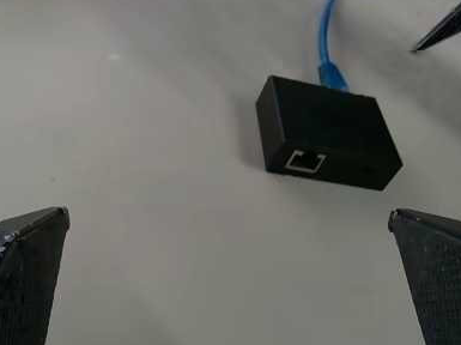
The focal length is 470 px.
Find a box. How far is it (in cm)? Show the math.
Pixel: (329, 132)
Endpoints: (257, 122), (394, 144)
Size in pixels = √((394 − 257)² + (144 − 122)²) = 139 px
Actual size ≈ 5.8 cm
Depth = focal length × actual size / size in pixels = 470 × 5.8 / 139 = 19.6 cm
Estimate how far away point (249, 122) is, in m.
0.215
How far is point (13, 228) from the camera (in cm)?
7.9
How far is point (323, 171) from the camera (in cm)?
19.6
